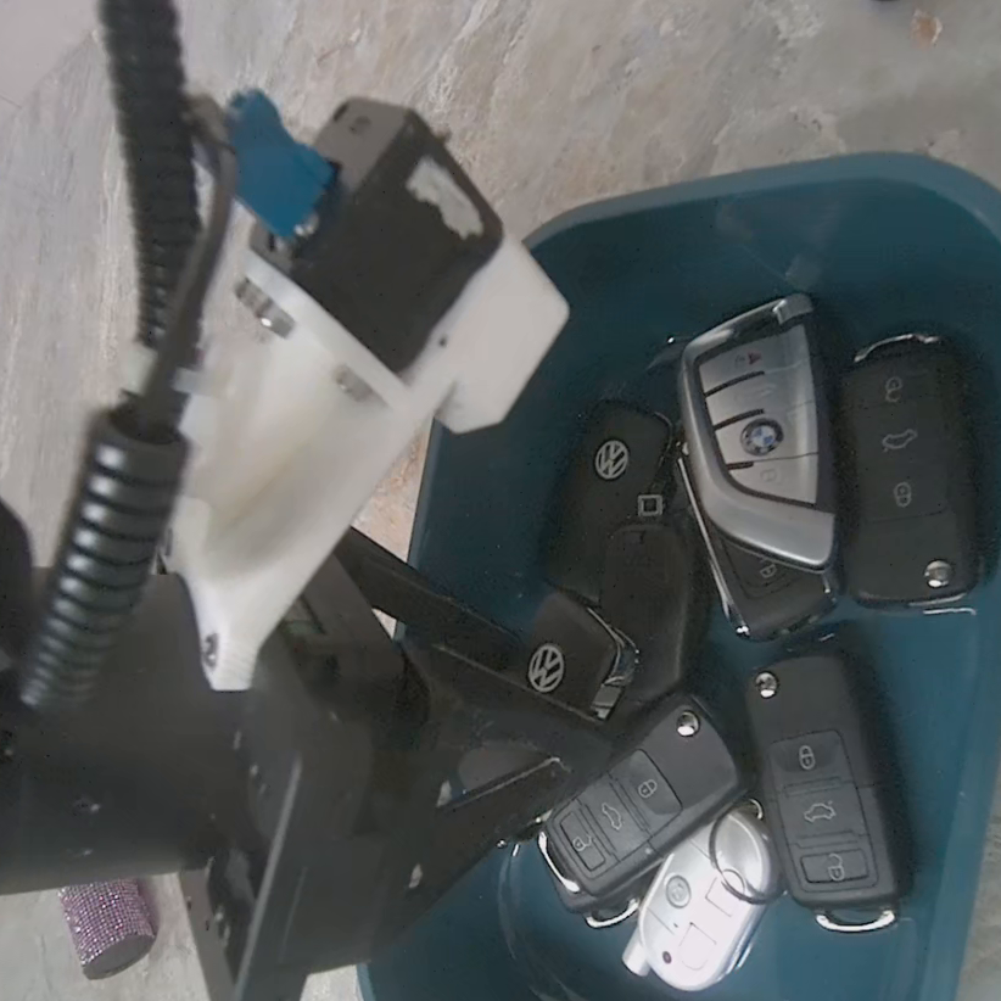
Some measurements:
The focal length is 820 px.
- physical length of the white fob: 6.1 cm
- the white fob distance from viewpoint: 24.7 cm
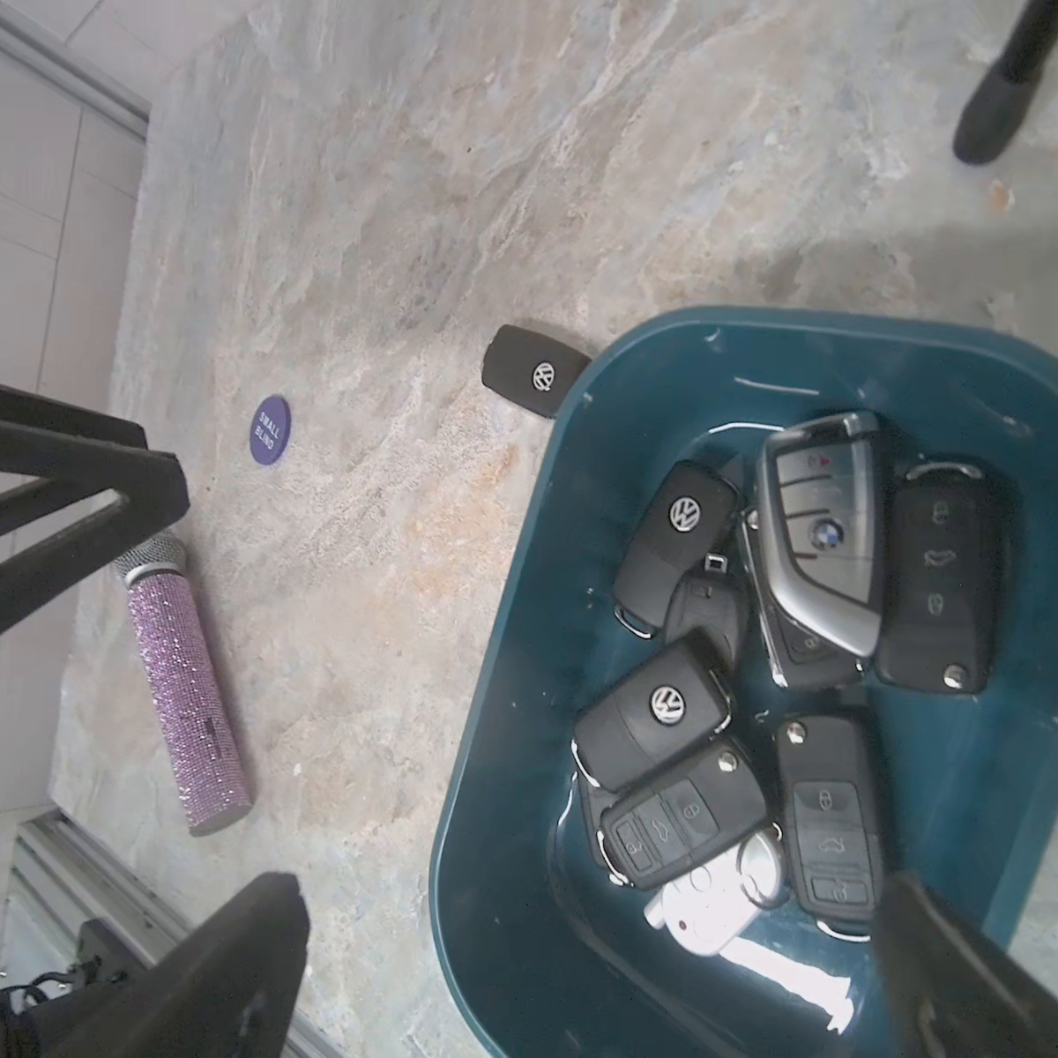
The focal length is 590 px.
- physical length of the silver car key @ 822,494: 7.3 cm
- the glossy teal storage box distance from viewpoint: 23.9 cm
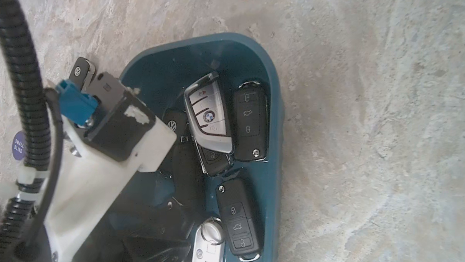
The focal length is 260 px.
- the white fob @ 208,247 distance from viewpoint: 25.0 cm
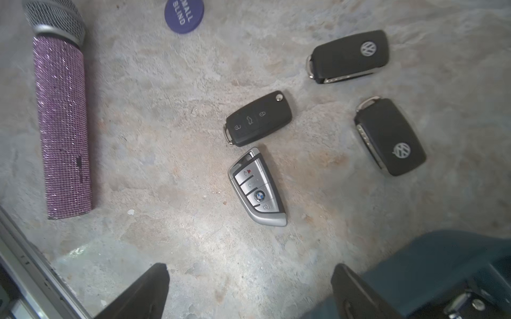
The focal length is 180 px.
- the microphone distance from viewpoint: 20.7 cm
